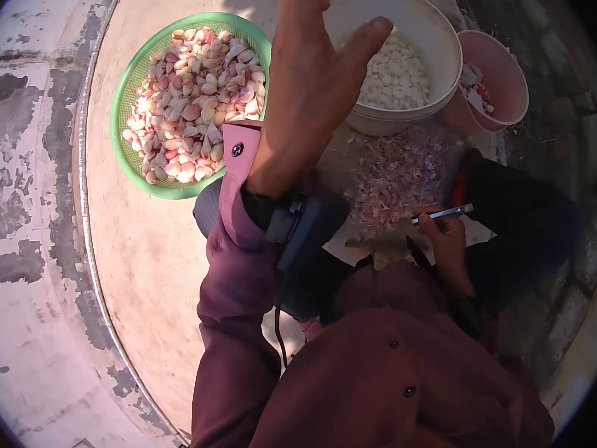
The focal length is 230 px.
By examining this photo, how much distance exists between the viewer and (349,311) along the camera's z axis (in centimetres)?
35.1

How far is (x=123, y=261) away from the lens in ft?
3.736

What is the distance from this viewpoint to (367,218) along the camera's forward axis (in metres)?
0.689

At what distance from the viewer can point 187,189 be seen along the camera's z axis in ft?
1.153

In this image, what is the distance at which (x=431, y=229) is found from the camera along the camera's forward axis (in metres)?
0.312

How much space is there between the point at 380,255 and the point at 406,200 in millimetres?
199

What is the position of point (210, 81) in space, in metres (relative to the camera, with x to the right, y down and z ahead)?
(-0.153, -0.251, 0.324)

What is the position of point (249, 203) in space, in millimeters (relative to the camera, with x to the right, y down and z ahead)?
(-35, -15, 161)

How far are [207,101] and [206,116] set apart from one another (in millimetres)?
37

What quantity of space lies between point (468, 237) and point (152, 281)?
1.485 metres

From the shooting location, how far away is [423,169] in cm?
58.5

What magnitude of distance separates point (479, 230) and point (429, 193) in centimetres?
23.1

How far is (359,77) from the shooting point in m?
0.121

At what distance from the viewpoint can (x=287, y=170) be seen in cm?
15.0

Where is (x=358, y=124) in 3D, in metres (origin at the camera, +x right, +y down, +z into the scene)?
(0.184, -0.297, 0.628)

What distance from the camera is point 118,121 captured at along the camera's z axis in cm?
34.0

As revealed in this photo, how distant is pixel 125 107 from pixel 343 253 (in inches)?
29.26
